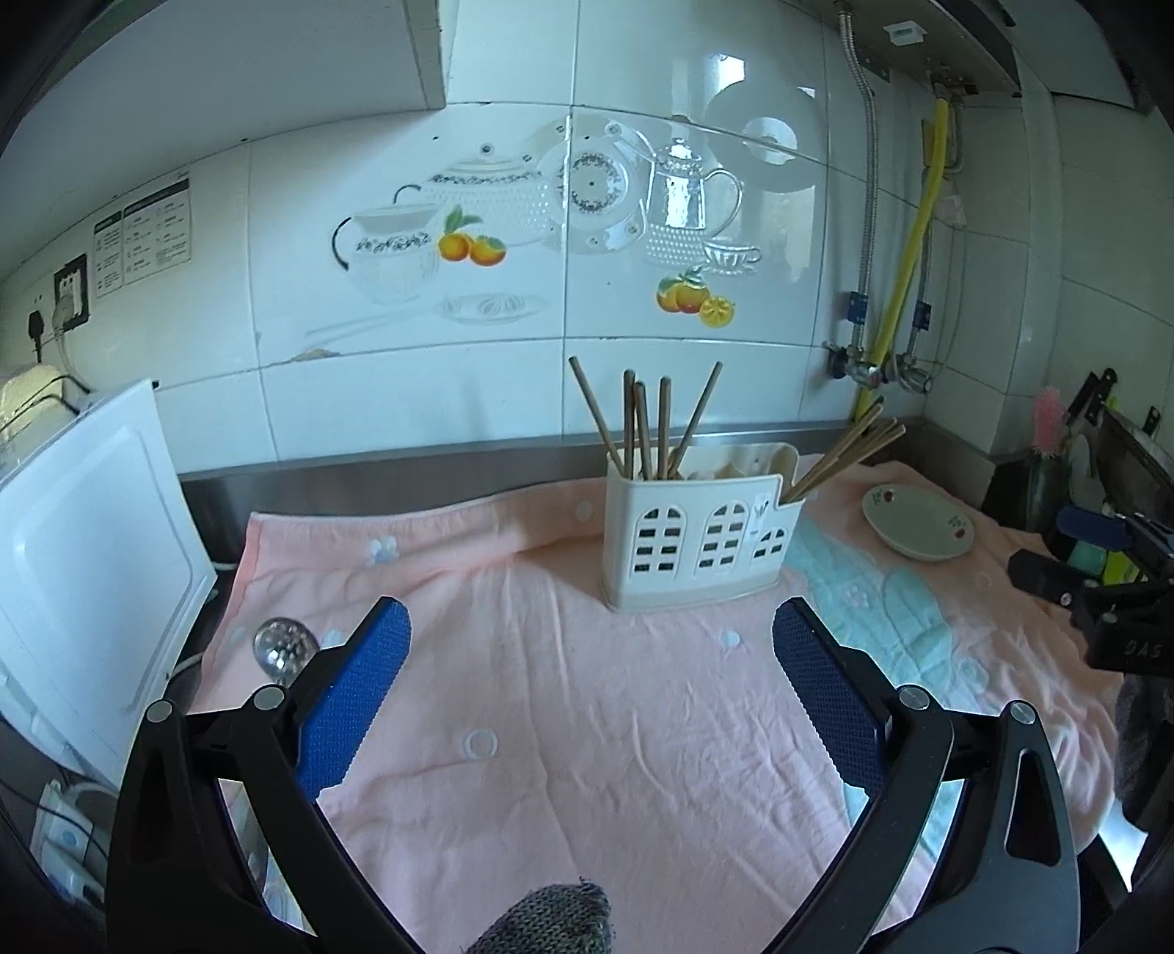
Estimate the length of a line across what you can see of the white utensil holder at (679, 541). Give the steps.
Actual size ≈ 15.1 cm
Edge pixels: (693, 448), (707, 601)
Size in pixels = √((707 - 693)² + (601 - 448)²) = 154 px
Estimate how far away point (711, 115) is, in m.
0.365
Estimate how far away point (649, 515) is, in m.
0.370
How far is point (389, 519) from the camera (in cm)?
45.4
